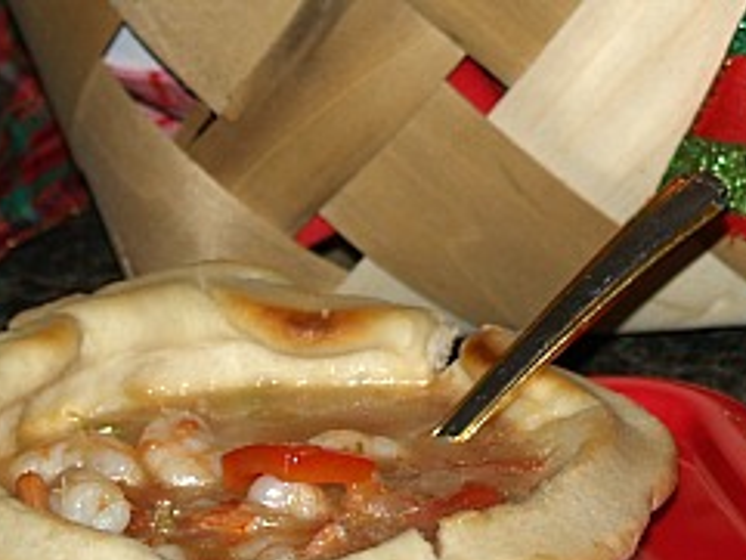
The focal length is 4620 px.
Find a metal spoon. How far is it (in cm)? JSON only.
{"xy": [592, 295], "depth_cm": 89.1}
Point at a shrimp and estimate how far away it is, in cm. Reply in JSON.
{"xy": [82, 456], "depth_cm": 86.1}
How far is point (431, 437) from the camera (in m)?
0.881
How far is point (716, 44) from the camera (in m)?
0.915
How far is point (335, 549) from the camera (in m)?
0.829
